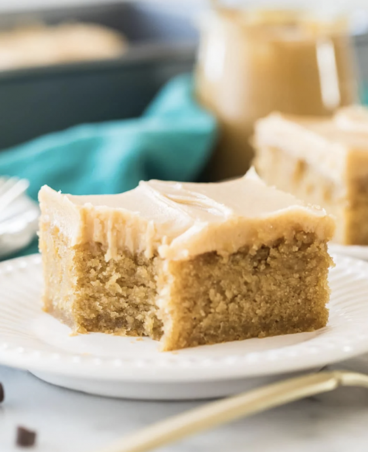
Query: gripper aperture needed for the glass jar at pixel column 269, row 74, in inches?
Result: 3.0 inches
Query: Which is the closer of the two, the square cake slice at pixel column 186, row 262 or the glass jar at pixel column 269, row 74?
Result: The square cake slice
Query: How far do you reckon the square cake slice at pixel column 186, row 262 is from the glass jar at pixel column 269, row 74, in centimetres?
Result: 25.1 centimetres
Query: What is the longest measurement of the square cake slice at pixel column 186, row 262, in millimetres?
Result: 78 millimetres
